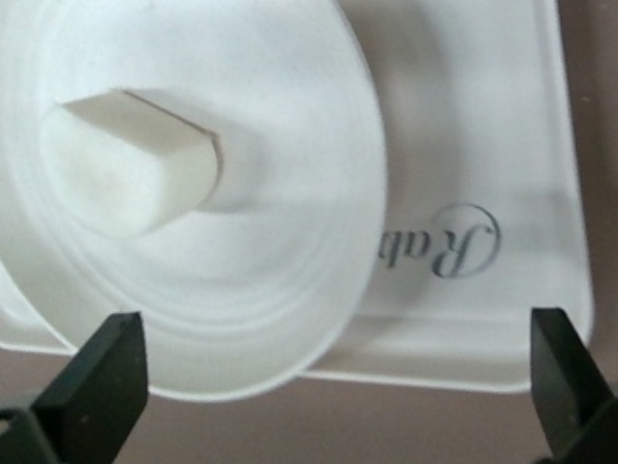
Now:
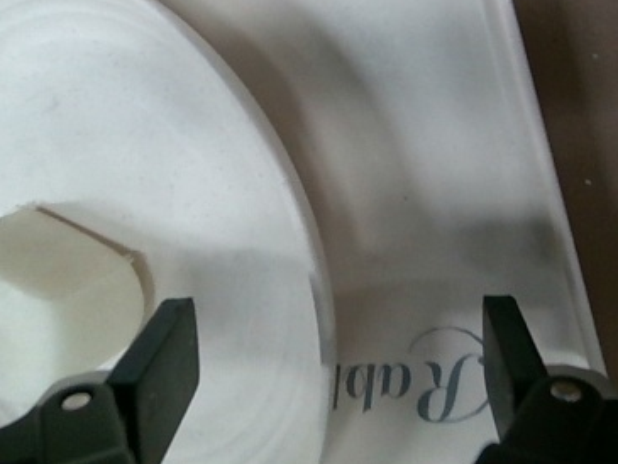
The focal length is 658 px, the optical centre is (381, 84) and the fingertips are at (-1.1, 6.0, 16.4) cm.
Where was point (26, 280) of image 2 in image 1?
[136, 139]
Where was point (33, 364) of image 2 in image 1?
[139, 205]
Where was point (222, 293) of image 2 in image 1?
[283, 169]
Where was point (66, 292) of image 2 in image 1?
[168, 151]
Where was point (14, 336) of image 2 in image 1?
[125, 180]
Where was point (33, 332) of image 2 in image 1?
[142, 179]
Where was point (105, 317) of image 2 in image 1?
[192, 176]
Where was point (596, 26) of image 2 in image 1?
out of view
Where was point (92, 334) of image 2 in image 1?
[183, 187]
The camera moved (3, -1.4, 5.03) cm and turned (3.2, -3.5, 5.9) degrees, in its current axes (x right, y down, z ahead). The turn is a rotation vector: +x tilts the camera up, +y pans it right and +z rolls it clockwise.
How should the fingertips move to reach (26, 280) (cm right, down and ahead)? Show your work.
Same point in image 1: (136, 139)
Lens distortion: small
Without the rotation = (136, 139) rotated by (-3.2, 3.5, -5.9) degrees = (188, 197)
Parallax in x = 188 − 26 = 162 px
Pixels from centre = 188 − 381 = -193 px
Depth = (focal length × move right − pixels from centre × move ahead) / parallax = (658 × 3 − (-193) × 5.03) / 162 = (1974 − (-970.79)) / 162 = 2944.79 / 162 = 18.2 cm
Right of the camera ≈ -10.0 cm
Down from the camera ≈ 5.5 cm
From the fingertips = (right, down, depth) − fingertips = (-10.0, 5.5, 18.2) − (-1.1, 6.0, 16.4) = (-8.9, -0.5, 1.8) cm
If I closed now, would that point be between the fingertips? no
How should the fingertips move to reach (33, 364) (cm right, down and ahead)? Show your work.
Same point in image 1: (139, 205)
Lens distortion: small
Without the rotation = (139, 205) rotated by (-3.2, 3.5, -5.9) degrees = (196, 263)
Parallax in x = 196 − 33 = 163 px
Pixels from centre = 196 − 381 = -185 px
Depth = (focal length × move right − pixels from centre × move ahead) / parallax = (658 × 3 − (-185) × 5.03) / 163 = (1974 − (-930.55)) / 163 = 2904.55 / 163 = 17.8 cm
Right of the camera ≈ -9.6 cm
Down from the camera ≈ 7.7 cm
From the fingertips = (right, down, depth) − fingertips = (-9.6, 7.7, 17.8) − (-1.1, 6.0, 16.4) = (-8.5, 1.7, 1.4) cm
If I closed now, would that point be between the fingertips? no
